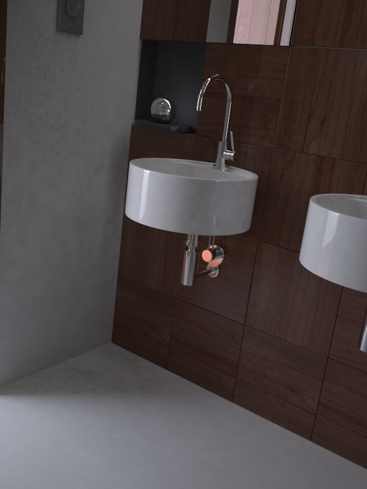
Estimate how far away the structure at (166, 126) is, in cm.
213.8
